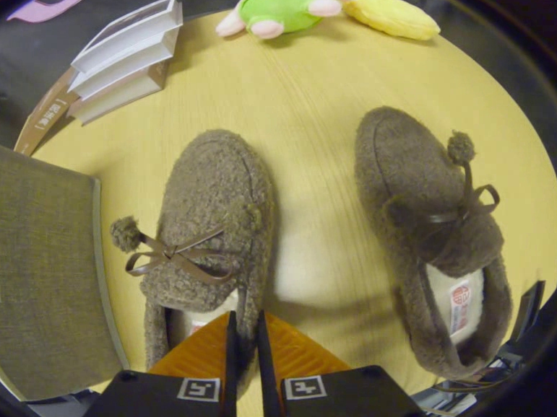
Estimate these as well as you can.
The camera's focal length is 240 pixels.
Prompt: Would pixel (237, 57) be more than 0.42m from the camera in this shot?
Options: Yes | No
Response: No

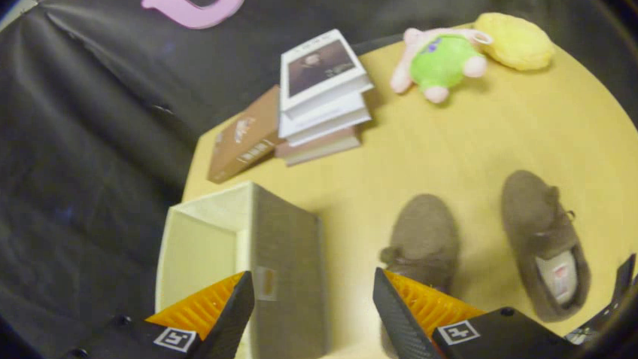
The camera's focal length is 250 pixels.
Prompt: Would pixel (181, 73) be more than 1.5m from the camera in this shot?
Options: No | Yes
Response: No

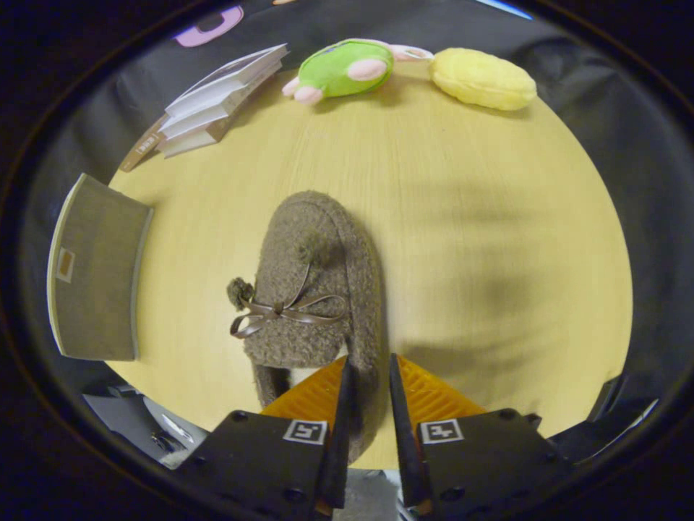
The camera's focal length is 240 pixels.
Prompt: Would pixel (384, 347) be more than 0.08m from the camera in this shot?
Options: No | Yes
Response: Yes

